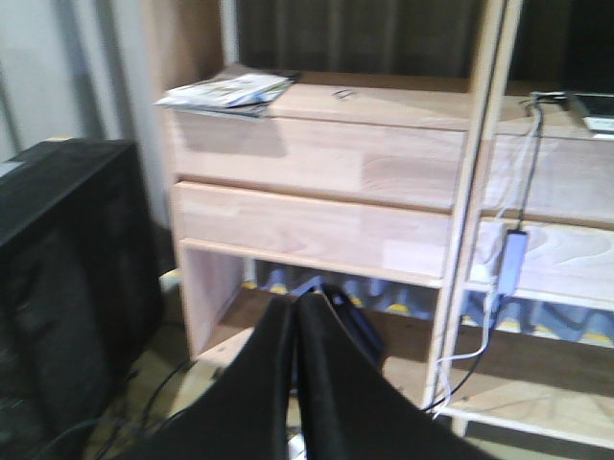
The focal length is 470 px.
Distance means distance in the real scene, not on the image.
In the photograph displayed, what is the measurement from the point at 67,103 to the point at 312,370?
1.53 m

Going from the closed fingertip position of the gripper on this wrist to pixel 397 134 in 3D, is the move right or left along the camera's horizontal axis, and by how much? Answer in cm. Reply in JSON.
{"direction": "right", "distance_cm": 17.0}

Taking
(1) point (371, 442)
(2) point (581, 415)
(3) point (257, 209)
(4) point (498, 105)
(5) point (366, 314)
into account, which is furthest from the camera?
(5) point (366, 314)

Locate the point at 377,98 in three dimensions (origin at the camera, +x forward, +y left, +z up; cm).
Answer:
(88.6, -14.9, 20.8)

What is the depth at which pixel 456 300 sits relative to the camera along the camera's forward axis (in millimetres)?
923

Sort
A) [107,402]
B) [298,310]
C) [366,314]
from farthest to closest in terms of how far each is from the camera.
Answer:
[366,314]
[107,402]
[298,310]

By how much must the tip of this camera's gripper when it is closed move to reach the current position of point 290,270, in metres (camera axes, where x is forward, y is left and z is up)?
(1.342, 0.022, -0.158)

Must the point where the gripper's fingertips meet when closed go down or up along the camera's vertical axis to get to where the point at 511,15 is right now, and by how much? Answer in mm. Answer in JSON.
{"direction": "up", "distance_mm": 308}

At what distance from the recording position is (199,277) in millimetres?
1137

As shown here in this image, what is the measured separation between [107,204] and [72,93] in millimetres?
472

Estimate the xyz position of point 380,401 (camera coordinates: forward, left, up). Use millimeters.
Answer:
(72, -13, -29)

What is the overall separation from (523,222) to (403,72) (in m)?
0.47

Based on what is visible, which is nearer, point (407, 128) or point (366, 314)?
point (407, 128)

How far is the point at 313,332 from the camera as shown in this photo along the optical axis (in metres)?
0.10

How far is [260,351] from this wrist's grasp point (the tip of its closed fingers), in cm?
3.3

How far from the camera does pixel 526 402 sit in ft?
3.58

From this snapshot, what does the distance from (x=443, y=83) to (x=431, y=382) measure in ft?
2.09

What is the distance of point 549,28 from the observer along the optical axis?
38.76 inches

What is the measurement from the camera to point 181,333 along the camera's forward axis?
143.9 cm

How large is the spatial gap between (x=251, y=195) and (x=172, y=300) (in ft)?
2.54

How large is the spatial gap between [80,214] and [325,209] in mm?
526

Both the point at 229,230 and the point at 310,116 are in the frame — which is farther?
the point at 229,230

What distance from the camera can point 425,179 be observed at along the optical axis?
2.724ft

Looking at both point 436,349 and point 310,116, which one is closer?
point 310,116

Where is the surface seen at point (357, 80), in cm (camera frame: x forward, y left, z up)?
(101.2, -12.7, 27.5)

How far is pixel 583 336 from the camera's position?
1264mm

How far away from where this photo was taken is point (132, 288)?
126.5cm
